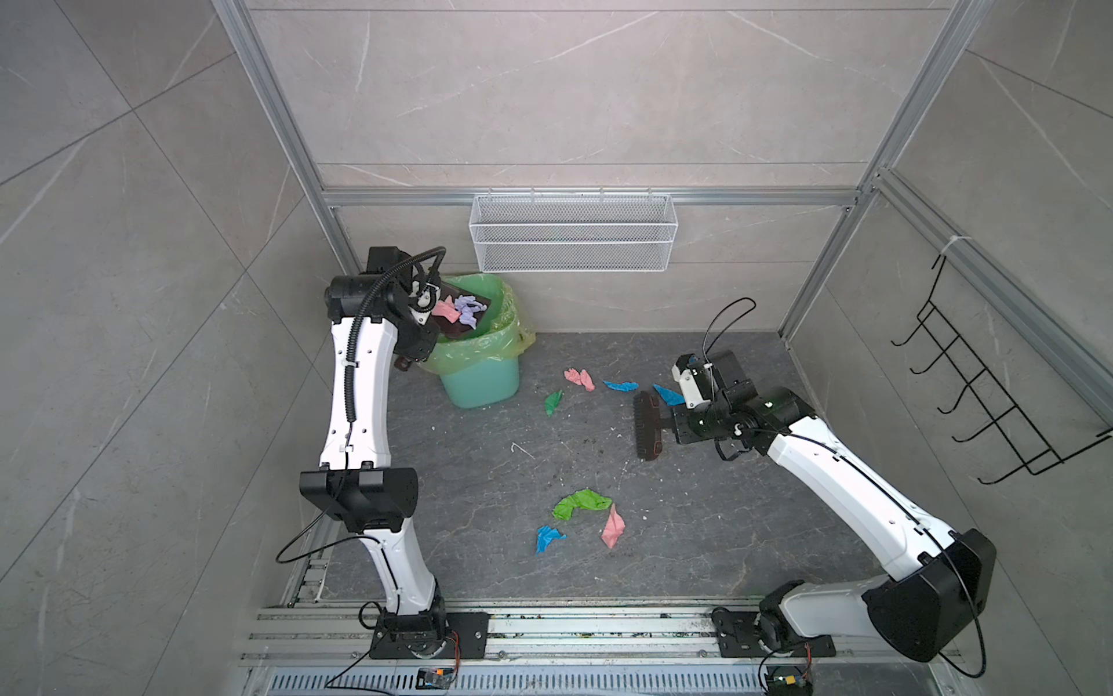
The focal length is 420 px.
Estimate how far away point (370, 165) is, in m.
0.900
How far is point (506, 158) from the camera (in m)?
0.890
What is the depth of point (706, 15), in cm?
70.5
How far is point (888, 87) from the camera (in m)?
0.795
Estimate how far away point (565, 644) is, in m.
0.747
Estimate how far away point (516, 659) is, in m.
0.735
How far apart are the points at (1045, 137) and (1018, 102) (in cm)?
8.2
